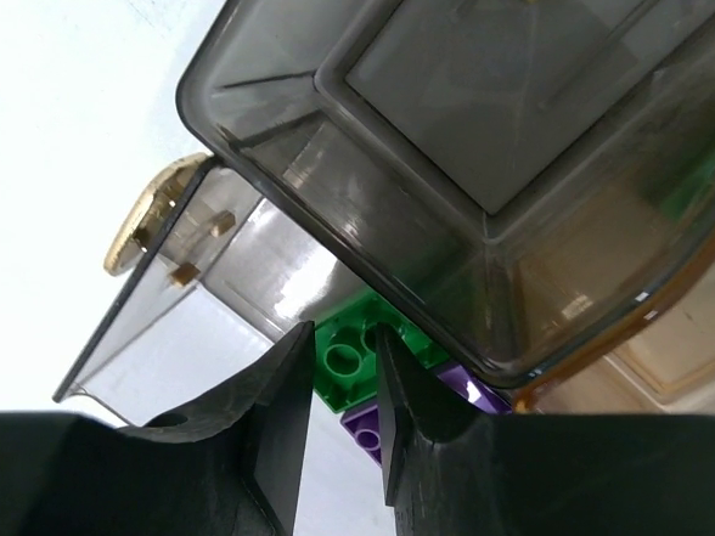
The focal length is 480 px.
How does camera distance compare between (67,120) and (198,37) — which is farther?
(67,120)

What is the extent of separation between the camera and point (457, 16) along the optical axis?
4.88 inches

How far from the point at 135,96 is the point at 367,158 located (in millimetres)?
78

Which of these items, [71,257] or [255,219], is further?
[71,257]

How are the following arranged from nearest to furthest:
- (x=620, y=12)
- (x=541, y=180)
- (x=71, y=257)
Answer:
1. (x=620, y=12)
2. (x=541, y=180)
3. (x=71, y=257)

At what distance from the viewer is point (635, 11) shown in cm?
11.5

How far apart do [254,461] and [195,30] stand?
12.4 centimetres

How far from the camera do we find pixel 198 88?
0.079m

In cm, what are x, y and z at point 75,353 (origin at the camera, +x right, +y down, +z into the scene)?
(-12.1, 3.7, 20.4)

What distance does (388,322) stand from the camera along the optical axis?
147 mm

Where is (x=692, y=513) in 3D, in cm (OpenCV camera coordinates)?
(2.1, 1.5, 2.9)

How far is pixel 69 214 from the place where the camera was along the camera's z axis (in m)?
0.176

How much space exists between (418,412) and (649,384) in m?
0.113

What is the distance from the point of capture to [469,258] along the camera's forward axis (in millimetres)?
143

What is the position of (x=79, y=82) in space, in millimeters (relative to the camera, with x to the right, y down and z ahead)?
(-90, -60, 154)

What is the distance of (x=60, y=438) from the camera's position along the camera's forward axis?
0.033 m

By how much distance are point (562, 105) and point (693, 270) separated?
6.7 centimetres

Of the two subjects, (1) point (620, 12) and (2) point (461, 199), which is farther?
(2) point (461, 199)

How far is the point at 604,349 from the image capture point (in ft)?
0.276

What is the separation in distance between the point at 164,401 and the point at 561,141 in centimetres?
18.2

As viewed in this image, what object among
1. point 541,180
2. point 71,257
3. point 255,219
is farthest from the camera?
point 71,257

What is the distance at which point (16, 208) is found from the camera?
180mm

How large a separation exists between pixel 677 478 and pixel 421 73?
0.121 meters
